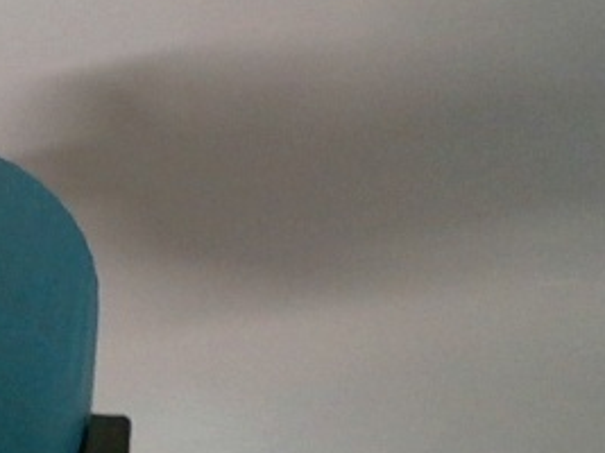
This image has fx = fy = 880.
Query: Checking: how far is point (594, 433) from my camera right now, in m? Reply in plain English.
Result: Relative to the camera, point (594, 433) sits at a depth of 0.352 m.
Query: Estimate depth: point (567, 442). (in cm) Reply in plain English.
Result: Point (567, 442) sits 35.3 cm from the camera.
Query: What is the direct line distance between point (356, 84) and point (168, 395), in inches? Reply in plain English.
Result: The Euclidean distance from point (356, 84) to point (168, 395) measures 5.4 in.
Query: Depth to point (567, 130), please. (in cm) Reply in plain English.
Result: The distance between the lens and point (567, 130) is 29.5 cm.
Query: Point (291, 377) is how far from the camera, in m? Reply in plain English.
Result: The distance between the lens and point (291, 377) is 0.332 m.
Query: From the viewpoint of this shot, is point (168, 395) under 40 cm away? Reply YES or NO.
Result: YES.
